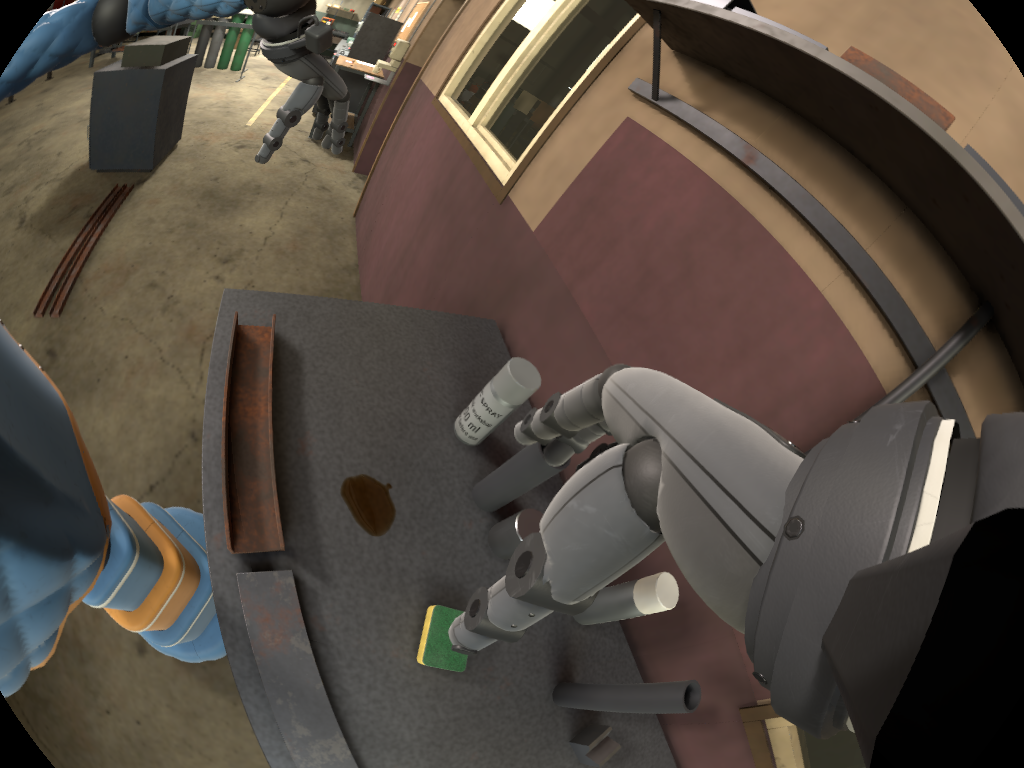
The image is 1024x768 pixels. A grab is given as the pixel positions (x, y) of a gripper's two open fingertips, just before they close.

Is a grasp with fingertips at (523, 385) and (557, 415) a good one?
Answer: No

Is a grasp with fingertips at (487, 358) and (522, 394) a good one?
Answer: No

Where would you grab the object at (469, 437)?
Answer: [[495, 366], [532, 402]]

